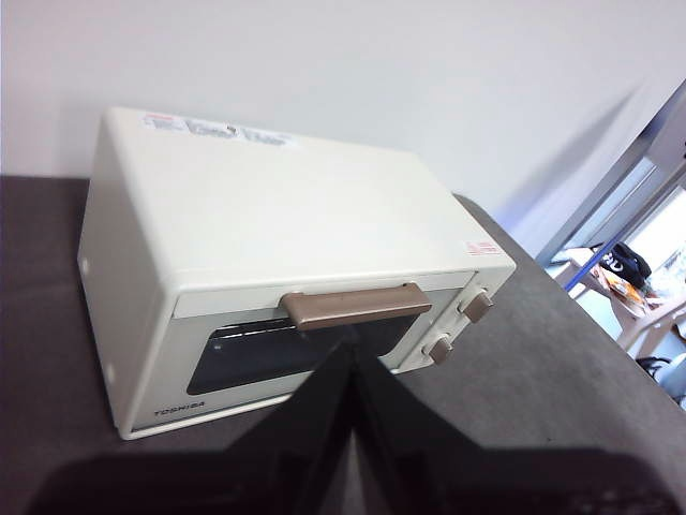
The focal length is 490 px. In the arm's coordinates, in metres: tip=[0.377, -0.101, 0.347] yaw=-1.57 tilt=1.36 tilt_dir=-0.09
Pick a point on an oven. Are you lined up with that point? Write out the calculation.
Oven: at (269, 237)
Where the gripper would land if lowered vertically: below the image
Gap right in the image ≈ -0.020 m
Gap up in the image ≈ 0.221 m
Image right, in the arm's axes = (cos(yaw), sin(yaw)) = (cos(-1.57), sin(-1.57)) = (0.001, -1.000)
Image up, in the arm's axes = (-sin(yaw), cos(yaw)) = (1.000, 0.001)
Move = gap right · image right + gap up · image up = -0.020 · (0.001, -1.000) + 0.221 · (1.000, 0.001) = (0.221, 0.020) m
Goal = tip + move = (0.377, -0.101) + (0.221, 0.020) = (0.598, -0.081) m
Distance to move = √(0.221² + 0.020²) = 0.222 m
Lined up (within 0.02 m)? 0.222 ≥ 0.02, so no
